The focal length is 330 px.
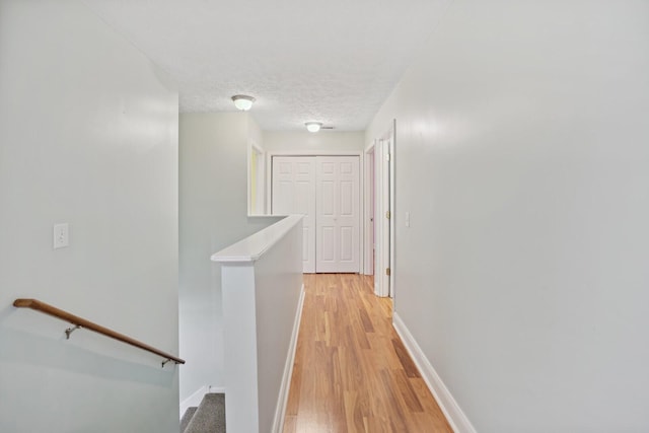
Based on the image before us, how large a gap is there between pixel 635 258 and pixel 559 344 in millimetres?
376

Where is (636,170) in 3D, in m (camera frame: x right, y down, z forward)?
(0.71, -0.10, 0.74)

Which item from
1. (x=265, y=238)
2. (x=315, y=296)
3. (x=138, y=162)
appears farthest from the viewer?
(x=315, y=296)

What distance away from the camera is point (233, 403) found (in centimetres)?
121

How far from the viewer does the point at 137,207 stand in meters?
2.45

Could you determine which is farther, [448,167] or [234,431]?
[448,167]

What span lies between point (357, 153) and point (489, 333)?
171 inches

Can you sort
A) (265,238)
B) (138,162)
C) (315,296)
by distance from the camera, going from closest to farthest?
(265,238) → (138,162) → (315,296)

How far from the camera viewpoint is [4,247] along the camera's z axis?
144 cm

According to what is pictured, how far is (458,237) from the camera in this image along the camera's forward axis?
1.73 m

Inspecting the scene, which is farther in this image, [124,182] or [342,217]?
[342,217]

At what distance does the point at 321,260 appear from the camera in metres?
5.58

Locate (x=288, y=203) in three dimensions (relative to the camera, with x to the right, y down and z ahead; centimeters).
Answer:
(-61, -23, 556)

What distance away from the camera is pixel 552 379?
1024 mm

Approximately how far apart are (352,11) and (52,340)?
241 centimetres

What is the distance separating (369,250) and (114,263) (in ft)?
12.8

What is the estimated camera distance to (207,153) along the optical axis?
437 cm

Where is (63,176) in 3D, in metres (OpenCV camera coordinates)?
(-1.41, -0.21, 1.75)

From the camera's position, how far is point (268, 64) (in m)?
2.69

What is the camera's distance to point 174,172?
3041 mm

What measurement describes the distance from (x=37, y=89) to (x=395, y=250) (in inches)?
110

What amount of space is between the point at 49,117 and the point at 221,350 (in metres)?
3.37
